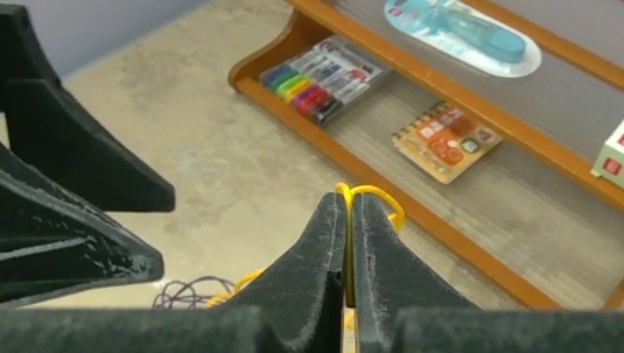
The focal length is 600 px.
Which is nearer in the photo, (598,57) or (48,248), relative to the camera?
(48,248)

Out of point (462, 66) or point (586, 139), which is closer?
point (586, 139)

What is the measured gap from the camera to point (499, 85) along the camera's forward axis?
52.7 centimetres

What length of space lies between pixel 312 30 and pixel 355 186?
0.23 meters

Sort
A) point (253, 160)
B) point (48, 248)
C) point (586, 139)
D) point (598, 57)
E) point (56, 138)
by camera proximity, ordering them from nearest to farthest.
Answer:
point (48, 248) < point (56, 138) < point (586, 139) < point (598, 57) < point (253, 160)

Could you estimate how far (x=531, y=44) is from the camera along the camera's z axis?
0.55 meters

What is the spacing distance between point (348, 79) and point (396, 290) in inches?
25.15

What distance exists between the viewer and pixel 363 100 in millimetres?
729

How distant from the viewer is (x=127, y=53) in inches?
31.54

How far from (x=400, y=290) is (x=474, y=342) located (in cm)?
5.2

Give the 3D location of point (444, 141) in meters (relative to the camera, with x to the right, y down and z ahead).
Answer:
(0.148, -0.040, 0.649)

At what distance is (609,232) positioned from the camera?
23.59 inches

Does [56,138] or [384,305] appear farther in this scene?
[56,138]

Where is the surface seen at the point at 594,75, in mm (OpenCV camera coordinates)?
(262, -93, 526)

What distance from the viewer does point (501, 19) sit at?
573 millimetres

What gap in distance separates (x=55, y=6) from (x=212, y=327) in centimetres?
81.6

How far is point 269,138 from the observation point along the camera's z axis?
699 millimetres

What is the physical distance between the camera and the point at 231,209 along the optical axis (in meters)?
0.64

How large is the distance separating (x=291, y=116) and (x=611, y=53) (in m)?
0.35

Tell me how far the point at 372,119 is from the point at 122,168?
0.44 metres

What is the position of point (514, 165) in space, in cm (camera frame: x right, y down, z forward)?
(23.0, -1.2, 65.8)

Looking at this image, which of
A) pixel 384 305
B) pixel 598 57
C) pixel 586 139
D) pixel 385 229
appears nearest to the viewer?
pixel 384 305

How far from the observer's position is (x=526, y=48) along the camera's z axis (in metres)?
0.54
